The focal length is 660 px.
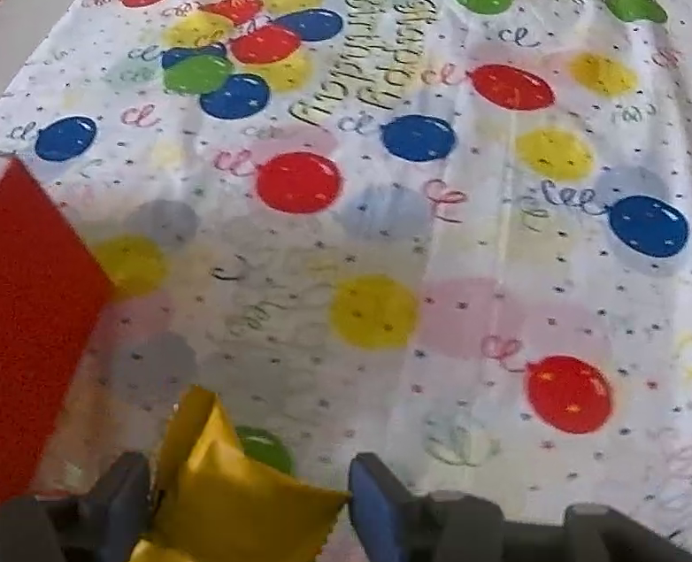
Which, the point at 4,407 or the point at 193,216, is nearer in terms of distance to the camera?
the point at 4,407

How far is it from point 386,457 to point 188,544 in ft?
0.52

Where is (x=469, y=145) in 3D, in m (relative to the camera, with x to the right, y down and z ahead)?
(0.071, -0.076, 0.364)

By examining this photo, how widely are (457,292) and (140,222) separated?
182 millimetres

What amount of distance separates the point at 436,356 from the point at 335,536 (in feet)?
0.31

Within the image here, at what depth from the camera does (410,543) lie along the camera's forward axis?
9.5 centimetres

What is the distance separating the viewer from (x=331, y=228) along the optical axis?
1.137 feet

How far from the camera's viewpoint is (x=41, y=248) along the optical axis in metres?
0.28

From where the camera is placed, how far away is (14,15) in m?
0.54

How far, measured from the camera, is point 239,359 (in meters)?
0.31

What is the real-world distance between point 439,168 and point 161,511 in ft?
0.88

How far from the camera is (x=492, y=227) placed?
33.4 cm

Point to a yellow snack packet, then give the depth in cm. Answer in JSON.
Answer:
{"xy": [229, 535], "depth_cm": 13.1}

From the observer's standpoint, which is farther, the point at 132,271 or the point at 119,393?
the point at 132,271

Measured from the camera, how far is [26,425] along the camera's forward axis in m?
0.28

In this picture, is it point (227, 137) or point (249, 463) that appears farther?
point (227, 137)

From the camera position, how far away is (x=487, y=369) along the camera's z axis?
0.963ft

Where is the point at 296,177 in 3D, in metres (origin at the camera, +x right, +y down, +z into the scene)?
(-0.028, -0.059, 0.369)
